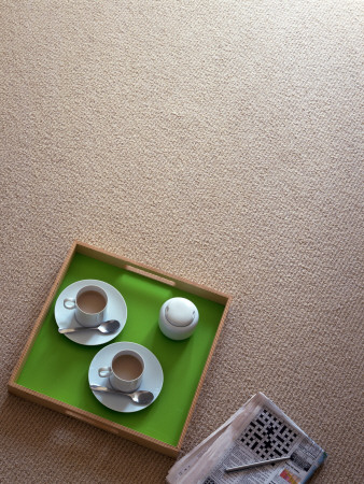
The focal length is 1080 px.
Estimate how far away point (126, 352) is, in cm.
212.7
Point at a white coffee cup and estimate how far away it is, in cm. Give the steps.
Pixel: (125, 370)
Edge pixels: (111, 383), (141, 356)
Apparent span = √((141 - 111)² + (383 - 356)²) = 40 px
Actual span ≈ 7.9 cm
Depth = focal length · actual span / apparent span = 1080 · 7.9 / 40 = 213.3 cm
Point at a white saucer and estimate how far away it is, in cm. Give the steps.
Pixel: (145, 384)
Edge pixels: (88, 378), (162, 375)
Apparent span = √((162 - 88)² + (378 - 375)²) = 74 px
Actual span ≈ 14.5 cm
Depth = focal length · actual span / apparent span = 1080 · 14.5 / 74 = 211.6 cm
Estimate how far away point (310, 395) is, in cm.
224.8
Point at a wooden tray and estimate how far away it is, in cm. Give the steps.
Pixel: (72, 361)
Edge pixels: (18, 361), (217, 340)
Apparent span = √((217 - 18)² + (361 - 340)²) = 200 px
Actual span ≈ 39.9 cm
Depth = focal length · actual span / apparent span = 1080 · 39.9 / 200 = 215.5 cm
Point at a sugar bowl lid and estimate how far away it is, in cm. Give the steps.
Pixel: (180, 312)
Edge pixels: (165, 309), (195, 314)
Apparent span = √((195 - 165)² + (314 - 309)²) = 30 px
Actual span ≈ 6.1 cm
Depth = focal length · actual span / apparent span = 1080 · 6.1 / 30 = 219.6 cm
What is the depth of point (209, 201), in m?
2.444
